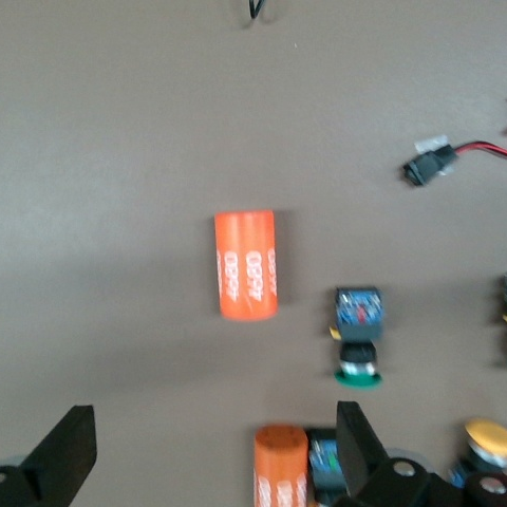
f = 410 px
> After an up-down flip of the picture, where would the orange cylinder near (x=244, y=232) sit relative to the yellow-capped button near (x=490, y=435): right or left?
Left
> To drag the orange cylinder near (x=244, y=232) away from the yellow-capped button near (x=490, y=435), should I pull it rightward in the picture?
No
